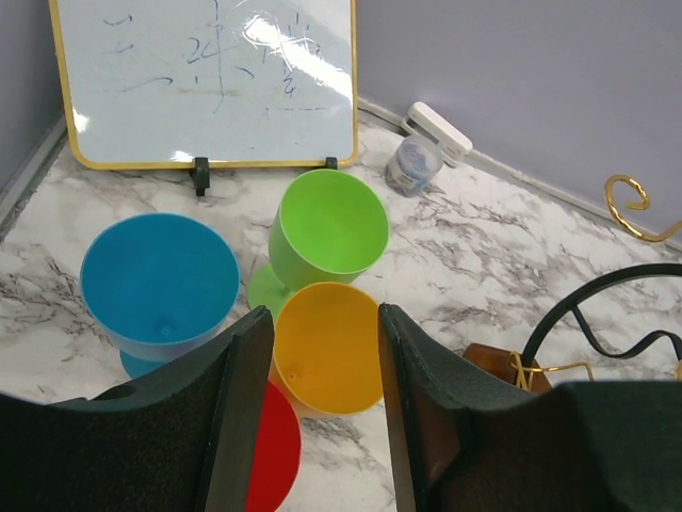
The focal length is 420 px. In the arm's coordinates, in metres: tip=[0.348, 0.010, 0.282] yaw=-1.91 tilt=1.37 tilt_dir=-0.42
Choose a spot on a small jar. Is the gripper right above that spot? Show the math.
Small jar: at (416, 162)
Where the gripper would land: (228, 412)
Error right in the image ≈ 0.182 m
Error up in the image ≈ 0.289 m
Image right, in the arm's axes = (cos(yaw), sin(yaw)) = (cos(-1.91), sin(-1.91)) = (-0.333, -0.943)
Image up, in the arm's axes = (-sin(yaw), cos(yaw)) = (0.943, -0.333)
Move = error right * image right + error up * image up = 0.182 * (-0.333, -0.943) + 0.289 * (0.943, -0.333) = (0.212, -0.268) m
Target = tip + move = (0.348, 0.010) + (0.212, -0.268) = (0.560, -0.258) m
Length of the move = sqrt(0.212^2 + (-0.268)^2) = 0.342 m
Lined up (within 0.02 m)? 0.342 >= 0.02, so no
